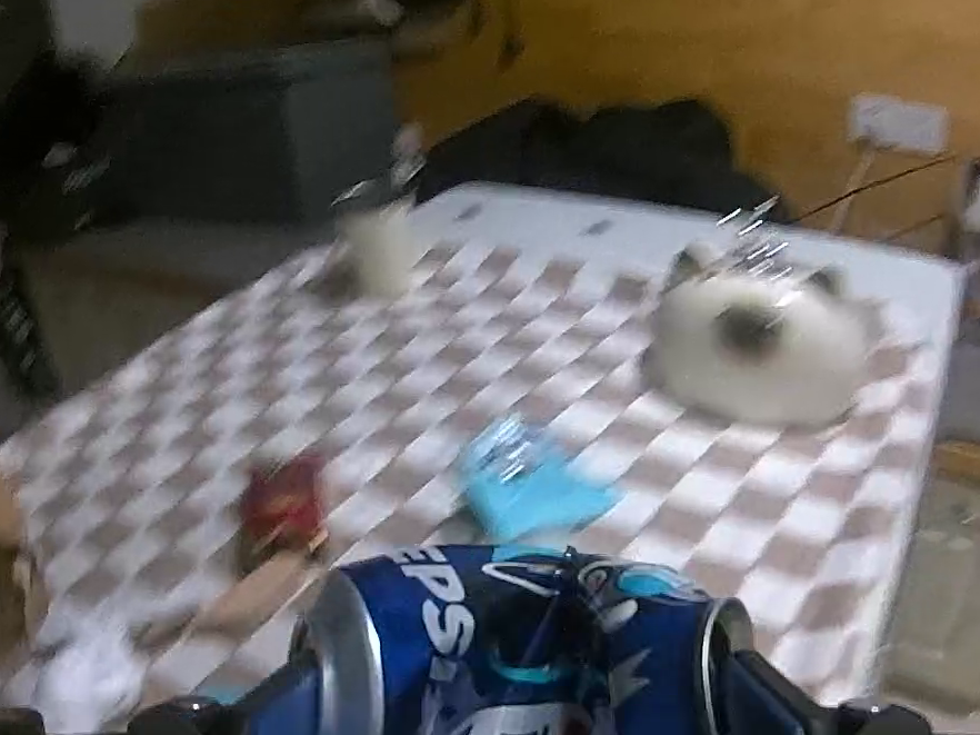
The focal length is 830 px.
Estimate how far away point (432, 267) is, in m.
0.88
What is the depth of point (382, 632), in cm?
11.4
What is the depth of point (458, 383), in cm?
68.9
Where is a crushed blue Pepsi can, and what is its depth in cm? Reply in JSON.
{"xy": [519, 714], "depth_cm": 11.8}
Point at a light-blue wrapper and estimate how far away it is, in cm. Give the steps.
Position in the image: (530, 480)
Edges: (469, 443), (570, 529)
Span in pixels = sqrt((570 - 469)^2 + (529 - 443)^2) = 133 px
Actual span: about 8.2 cm
Depth = focal length * actual span / span in pixels = 830 * 8.2 / 133 = 51.2 cm
